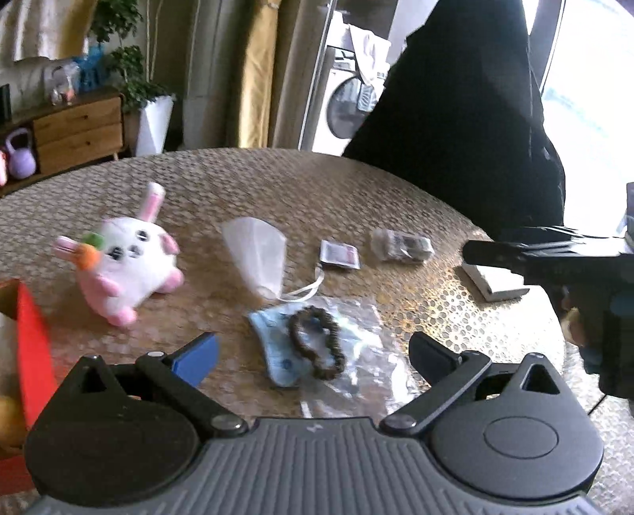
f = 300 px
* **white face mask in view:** yes
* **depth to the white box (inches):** 16
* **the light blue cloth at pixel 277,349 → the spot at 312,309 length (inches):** 2
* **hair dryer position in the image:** hair dryer not found
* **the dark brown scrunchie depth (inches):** 11
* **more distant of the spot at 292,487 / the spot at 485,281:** spot at 485,281
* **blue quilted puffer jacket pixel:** not in view
